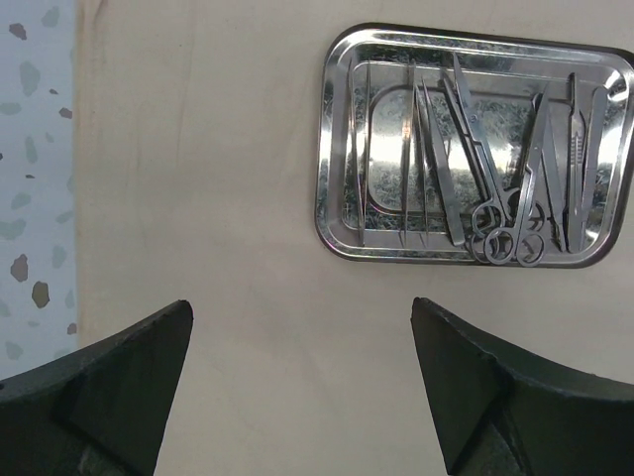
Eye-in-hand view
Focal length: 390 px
need to line the fingers up with the tray at <379, 210>, which way, left or right?
The lateral correction needed for the tray at <379, 210> is to the right.
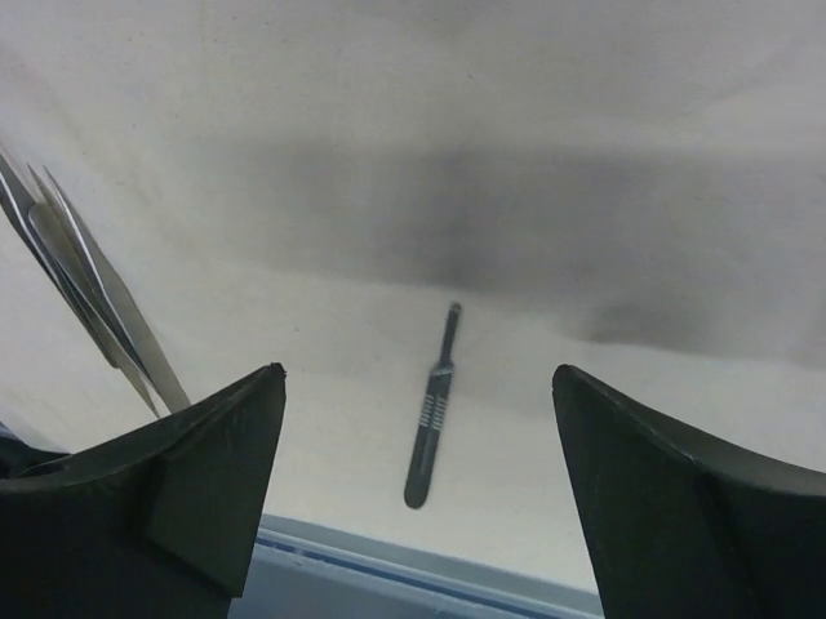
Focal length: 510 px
need to line the fingers up with the tweezers at <49, 226>, which way, left or right?
The lateral correction needed for the tweezers at <49, 226> is to the left.
